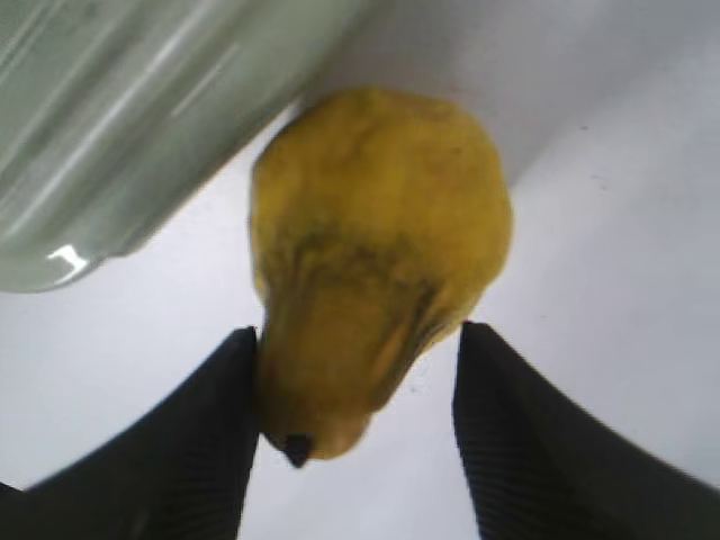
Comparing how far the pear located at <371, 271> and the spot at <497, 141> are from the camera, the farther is the spot at <497, 141>.
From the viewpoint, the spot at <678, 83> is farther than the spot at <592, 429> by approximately 3 inches.
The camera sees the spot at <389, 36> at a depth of 6 inches.
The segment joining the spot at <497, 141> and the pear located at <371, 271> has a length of 3 inches.
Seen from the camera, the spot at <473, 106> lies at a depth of 6 inches.
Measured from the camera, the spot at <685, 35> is 6 inches away.
